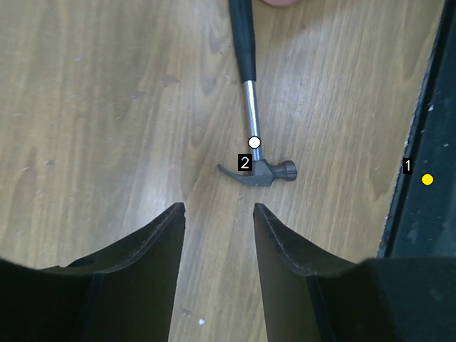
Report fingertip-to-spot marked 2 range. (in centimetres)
10
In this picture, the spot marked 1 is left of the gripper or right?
right
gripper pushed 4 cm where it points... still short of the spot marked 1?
yes
